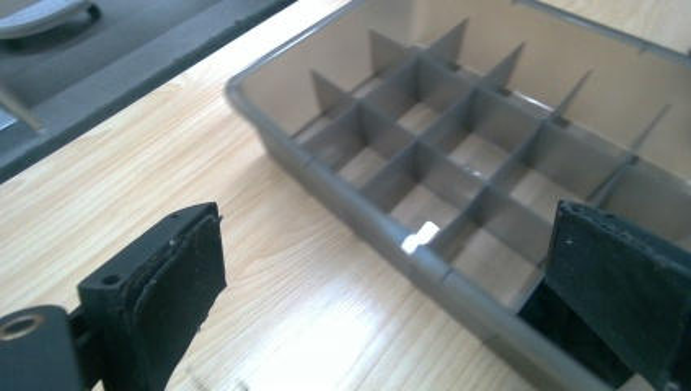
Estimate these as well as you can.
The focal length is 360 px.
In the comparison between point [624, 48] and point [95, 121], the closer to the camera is point [624, 48].
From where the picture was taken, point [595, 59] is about 10.6in away.
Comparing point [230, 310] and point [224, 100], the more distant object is point [224, 100].
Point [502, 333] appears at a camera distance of 6.2in.
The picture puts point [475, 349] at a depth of 8.9in.
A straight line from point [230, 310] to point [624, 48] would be 13.3in long.
